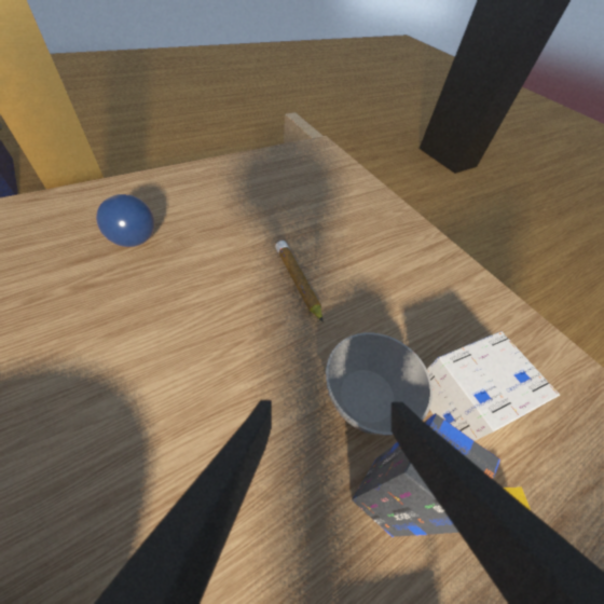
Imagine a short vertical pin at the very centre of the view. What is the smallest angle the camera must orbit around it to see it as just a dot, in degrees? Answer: 38
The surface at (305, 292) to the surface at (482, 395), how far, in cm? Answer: 21
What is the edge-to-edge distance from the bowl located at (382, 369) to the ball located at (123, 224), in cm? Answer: 28
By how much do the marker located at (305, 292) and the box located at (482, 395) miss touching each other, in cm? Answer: 12
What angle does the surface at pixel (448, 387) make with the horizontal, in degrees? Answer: 90
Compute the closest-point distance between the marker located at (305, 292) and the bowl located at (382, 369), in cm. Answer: 5
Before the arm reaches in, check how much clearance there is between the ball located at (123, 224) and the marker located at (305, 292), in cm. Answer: 16
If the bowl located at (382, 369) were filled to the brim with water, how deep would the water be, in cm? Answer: 4
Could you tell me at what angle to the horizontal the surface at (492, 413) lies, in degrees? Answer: 0
